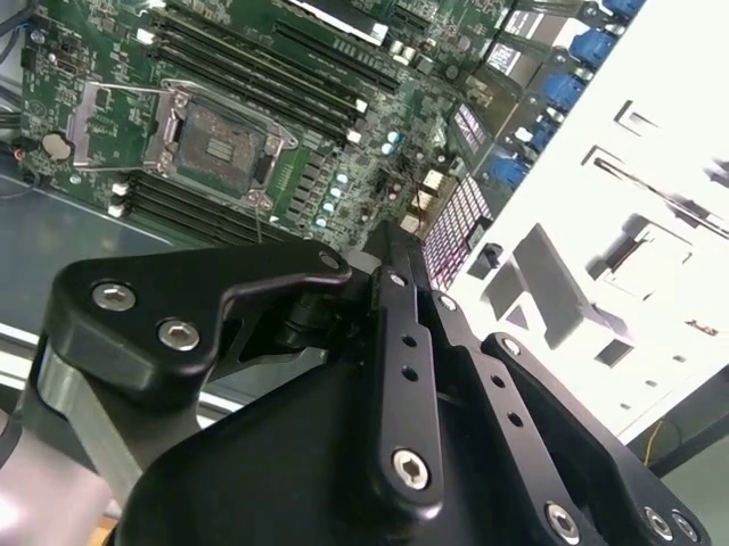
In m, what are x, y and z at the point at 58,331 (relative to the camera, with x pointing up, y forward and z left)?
(-0.010, 0.069, 0.047)

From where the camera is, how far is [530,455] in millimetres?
76

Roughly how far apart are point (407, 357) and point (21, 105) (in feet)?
1.24

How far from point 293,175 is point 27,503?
353 millimetres

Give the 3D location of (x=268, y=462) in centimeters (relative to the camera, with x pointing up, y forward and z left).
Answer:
(-2.8, 6.4, 1.4)

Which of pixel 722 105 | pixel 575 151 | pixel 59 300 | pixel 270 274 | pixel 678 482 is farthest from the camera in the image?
pixel 678 482

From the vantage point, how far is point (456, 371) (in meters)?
0.10

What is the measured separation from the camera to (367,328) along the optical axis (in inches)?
4.04

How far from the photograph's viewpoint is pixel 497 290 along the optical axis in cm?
40.1

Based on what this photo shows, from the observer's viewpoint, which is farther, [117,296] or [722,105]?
[722,105]

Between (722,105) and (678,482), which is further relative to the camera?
(678,482)

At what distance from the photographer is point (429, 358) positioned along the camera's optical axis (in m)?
0.09

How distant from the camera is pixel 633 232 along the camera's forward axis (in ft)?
1.24

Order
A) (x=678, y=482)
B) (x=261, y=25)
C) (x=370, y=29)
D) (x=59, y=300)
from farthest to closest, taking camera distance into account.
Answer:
1. (x=678, y=482)
2. (x=261, y=25)
3. (x=370, y=29)
4. (x=59, y=300)

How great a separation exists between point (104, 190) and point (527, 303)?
14.96 inches

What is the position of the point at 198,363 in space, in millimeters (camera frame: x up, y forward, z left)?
(-14, 69, 25)

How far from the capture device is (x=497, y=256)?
209mm

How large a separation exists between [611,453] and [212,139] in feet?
1.06

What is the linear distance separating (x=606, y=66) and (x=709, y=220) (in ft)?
0.84

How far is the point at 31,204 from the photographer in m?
0.34

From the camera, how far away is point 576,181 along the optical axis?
0.36 metres

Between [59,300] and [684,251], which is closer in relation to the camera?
[59,300]
